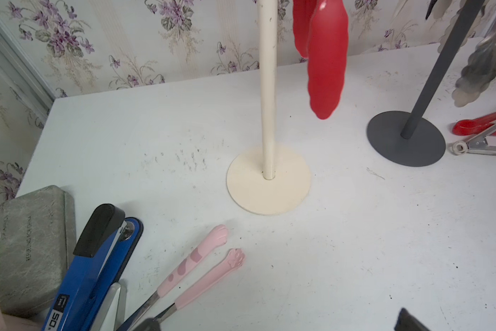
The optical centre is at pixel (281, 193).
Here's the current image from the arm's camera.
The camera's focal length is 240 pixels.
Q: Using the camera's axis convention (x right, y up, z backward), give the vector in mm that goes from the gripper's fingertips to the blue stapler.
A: (-208, 3, -202)
